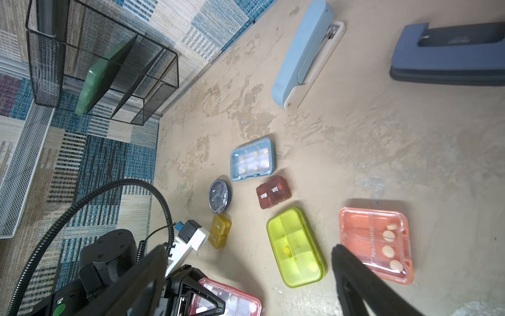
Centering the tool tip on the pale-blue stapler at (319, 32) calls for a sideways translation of 10.4 centimetres right.
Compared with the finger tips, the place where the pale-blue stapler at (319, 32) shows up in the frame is higher.
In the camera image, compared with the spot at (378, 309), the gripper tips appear higher.
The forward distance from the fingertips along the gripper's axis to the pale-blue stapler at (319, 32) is 25.8 centimetres.
